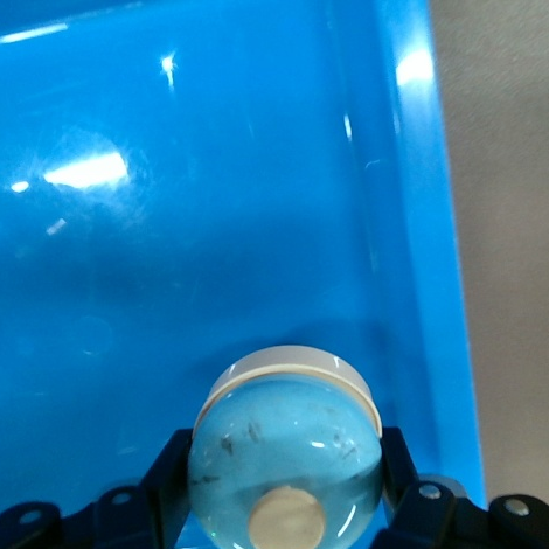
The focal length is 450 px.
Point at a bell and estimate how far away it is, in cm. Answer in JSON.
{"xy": [287, 449], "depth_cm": 11.7}
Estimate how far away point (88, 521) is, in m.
0.109
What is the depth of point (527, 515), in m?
0.100
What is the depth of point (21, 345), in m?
0.180
